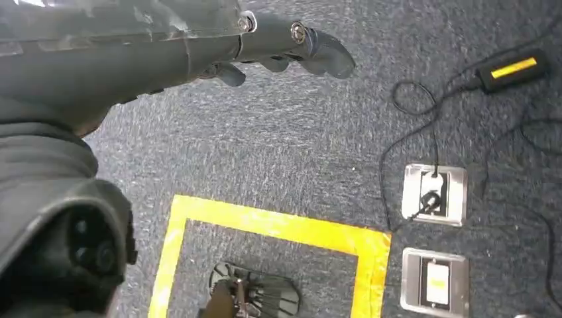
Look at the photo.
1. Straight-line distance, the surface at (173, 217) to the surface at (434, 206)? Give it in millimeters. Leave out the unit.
658
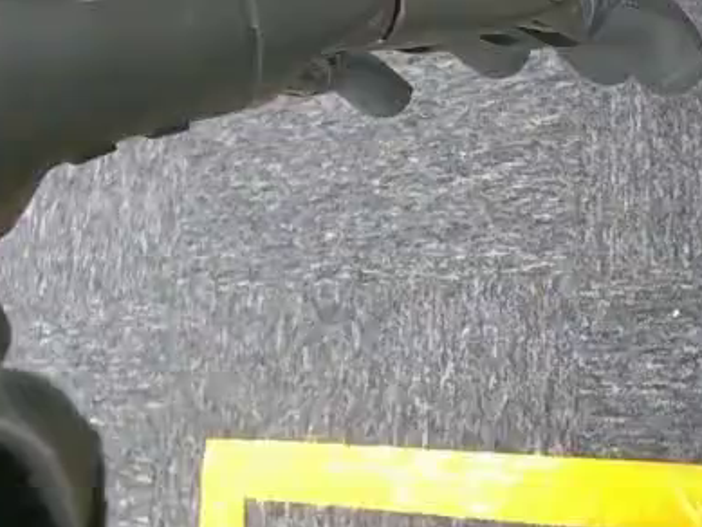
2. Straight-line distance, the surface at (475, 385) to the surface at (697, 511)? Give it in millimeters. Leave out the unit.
225
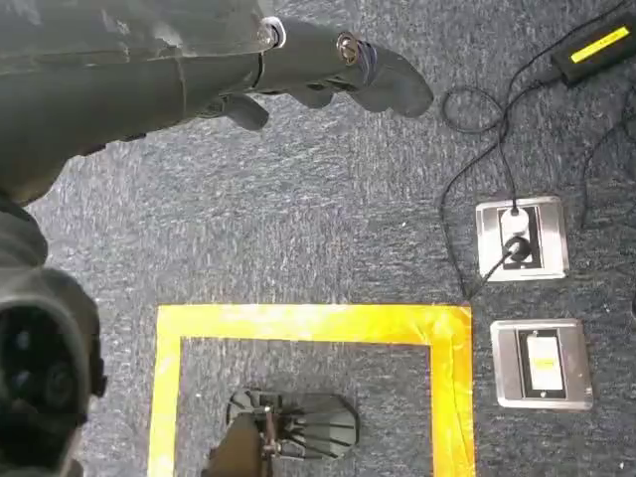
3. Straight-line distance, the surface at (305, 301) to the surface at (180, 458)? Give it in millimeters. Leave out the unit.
378
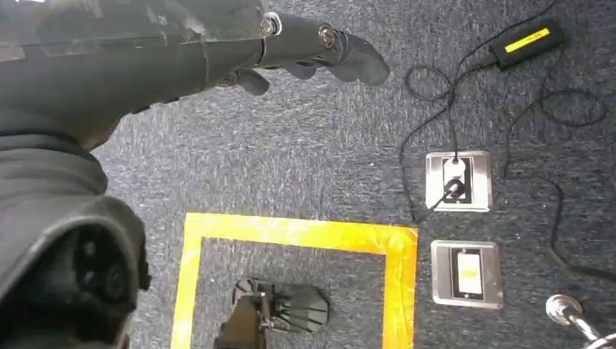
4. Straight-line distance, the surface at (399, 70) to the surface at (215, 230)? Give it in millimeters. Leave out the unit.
580
